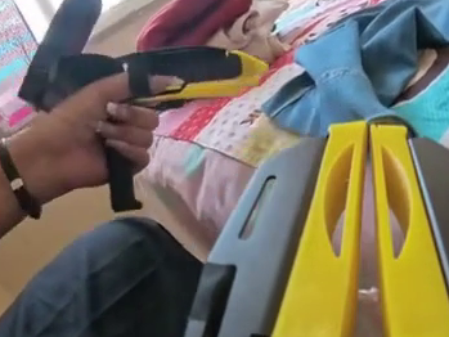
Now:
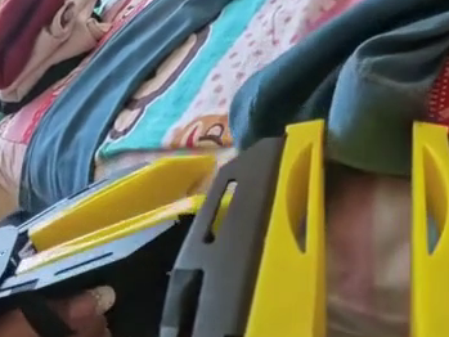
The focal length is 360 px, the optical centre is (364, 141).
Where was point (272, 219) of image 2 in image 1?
moved
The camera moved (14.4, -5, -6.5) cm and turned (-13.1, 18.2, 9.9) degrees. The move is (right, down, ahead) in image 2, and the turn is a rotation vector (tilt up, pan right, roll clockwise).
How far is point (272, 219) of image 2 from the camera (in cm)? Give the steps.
Match in image 1: it moved, so can't triangulate
Depth ~ 8.3 cm
